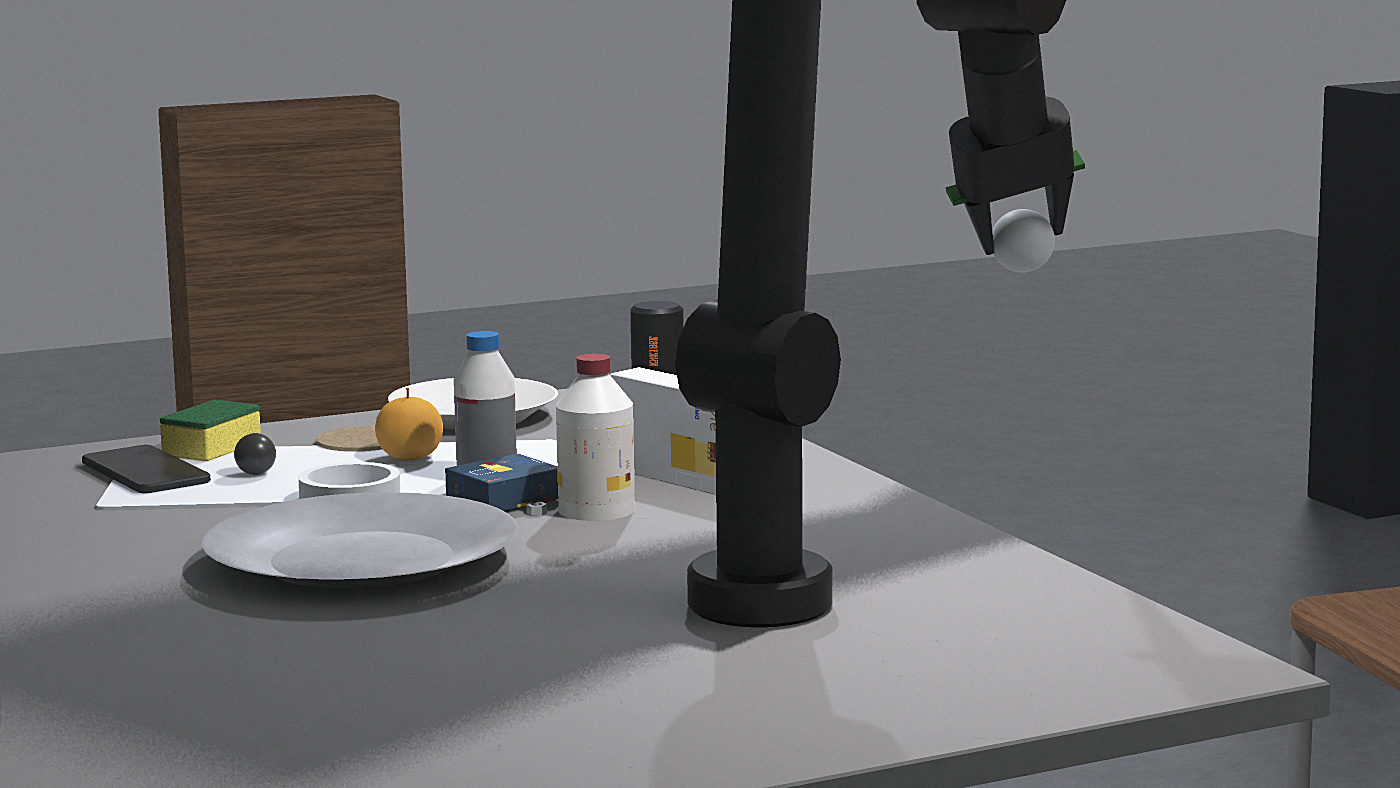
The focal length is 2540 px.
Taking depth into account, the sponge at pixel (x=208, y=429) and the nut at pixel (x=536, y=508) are 0.39 m apart.
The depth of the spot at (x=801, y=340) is 1.93 m.
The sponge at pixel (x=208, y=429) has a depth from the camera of 2.48 m.
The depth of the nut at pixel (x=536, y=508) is 2.28 m.
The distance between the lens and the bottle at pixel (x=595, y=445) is 2.25 m.
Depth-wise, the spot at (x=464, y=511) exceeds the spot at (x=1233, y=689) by 0.42 m.
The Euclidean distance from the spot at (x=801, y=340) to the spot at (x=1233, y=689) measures 0.41 m.
